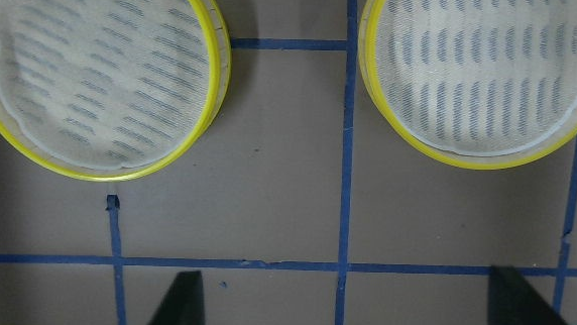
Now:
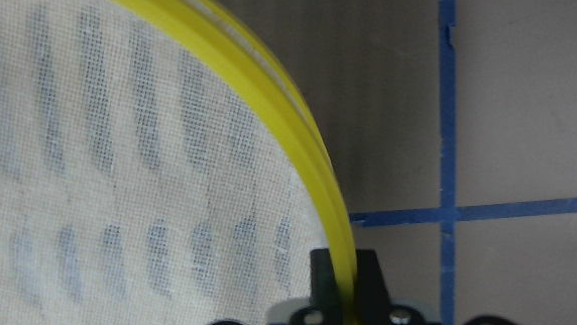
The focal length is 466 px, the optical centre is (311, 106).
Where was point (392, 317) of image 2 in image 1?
on the gripper
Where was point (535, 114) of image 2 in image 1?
out of view
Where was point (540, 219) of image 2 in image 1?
out of view
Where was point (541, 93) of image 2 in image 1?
out of view
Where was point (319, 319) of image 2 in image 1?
on the gripper
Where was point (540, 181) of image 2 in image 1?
out of view
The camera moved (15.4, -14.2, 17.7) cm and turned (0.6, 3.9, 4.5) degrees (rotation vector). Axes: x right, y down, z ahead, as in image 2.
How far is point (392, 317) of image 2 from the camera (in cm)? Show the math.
Same point in image 1: it moves with the camera, so can't triangulate
Estimated depth ≈ 11.3 cm
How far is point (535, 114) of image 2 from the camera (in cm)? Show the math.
Same point in image 1: out of view, so can't triangulate
Estimated depth ≈ 29.0 cm
